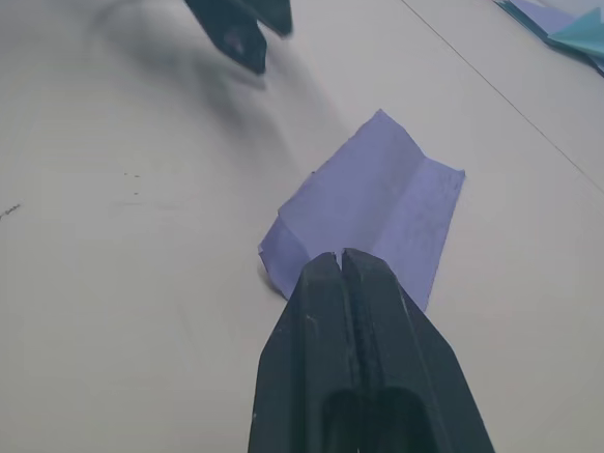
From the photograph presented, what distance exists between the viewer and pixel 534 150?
0.287 meters

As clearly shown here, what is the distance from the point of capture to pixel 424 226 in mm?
191

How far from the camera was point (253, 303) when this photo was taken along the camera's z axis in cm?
13.7

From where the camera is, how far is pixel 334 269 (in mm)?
83

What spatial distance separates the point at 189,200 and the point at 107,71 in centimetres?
9.0

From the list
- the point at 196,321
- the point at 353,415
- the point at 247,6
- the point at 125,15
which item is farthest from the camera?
the point at 125,15

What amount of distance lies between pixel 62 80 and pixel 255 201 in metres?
0.104

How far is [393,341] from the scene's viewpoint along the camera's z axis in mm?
63

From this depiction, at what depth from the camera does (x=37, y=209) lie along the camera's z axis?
0.133m

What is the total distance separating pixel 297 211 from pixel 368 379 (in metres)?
0.107

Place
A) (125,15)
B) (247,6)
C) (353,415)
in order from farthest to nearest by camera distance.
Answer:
(125,15) > (247,6) > (353,415)

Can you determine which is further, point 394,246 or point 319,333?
point 394,246

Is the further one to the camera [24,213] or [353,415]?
[24,213]

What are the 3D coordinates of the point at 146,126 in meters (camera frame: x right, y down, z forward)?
(-0.068, -0.044, 0.178)

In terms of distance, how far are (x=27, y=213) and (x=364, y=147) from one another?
0.146 metres

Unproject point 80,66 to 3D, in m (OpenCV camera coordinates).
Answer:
(-0.104, -0.075, 0.189)

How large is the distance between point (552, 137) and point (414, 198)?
7.30 inches

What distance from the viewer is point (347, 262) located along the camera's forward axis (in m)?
0.085

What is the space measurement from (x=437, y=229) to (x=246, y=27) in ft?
0.461

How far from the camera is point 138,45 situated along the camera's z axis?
21.6cm

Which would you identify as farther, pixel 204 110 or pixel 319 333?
pixel 204 110

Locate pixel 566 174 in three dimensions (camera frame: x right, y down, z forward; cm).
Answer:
(18.4, -3.6, 27.7)

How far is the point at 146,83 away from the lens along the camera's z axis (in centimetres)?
19.8
